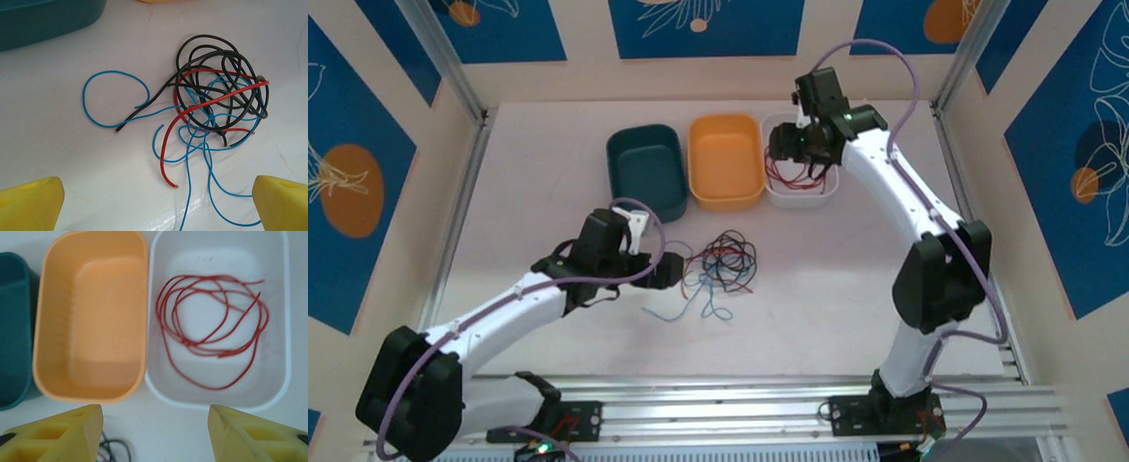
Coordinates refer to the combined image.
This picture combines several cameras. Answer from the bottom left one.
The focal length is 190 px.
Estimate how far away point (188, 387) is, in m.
0.28
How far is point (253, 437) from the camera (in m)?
0.07
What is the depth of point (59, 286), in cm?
30.5
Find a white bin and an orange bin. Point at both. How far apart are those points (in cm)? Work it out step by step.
White bin: pixel (207, 260), depth ~ 29.4 cm
Orange bin: pixel (89, 322), depth ~ 32.0 cm
Offset across the image ~ 21.4 cm
Depth offset = 32.0 - 29.4 = 2.6 cm
Straight-line distance = sqrt(offset across the image**2 + depth offset**2) = sqrt(21.4**2 + 2.6**2) = 21.6 cm
